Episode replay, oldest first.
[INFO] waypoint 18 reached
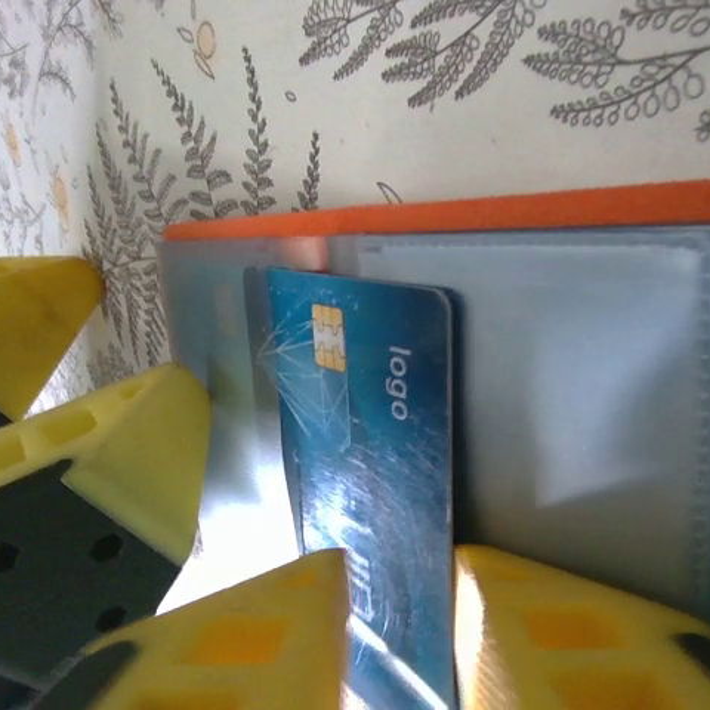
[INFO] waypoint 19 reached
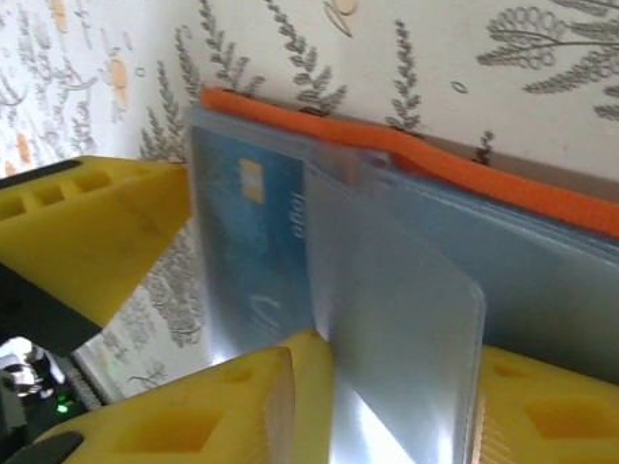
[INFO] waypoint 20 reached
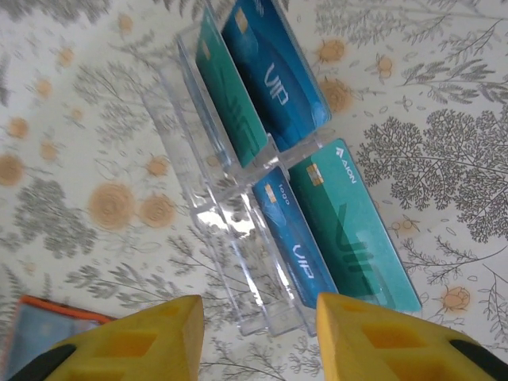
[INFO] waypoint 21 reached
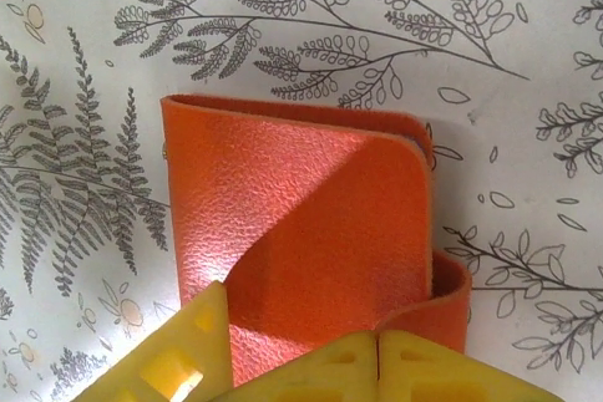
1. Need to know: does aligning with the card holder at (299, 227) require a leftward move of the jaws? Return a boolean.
true
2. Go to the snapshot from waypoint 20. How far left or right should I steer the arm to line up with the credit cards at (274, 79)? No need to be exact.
For the credit cards at (274, 79): 1 centimeter right.
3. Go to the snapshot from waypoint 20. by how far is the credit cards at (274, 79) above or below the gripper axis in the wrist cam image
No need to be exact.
Just 6 centimeters up.
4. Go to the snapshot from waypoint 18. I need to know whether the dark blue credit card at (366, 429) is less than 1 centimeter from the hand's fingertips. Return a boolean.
false
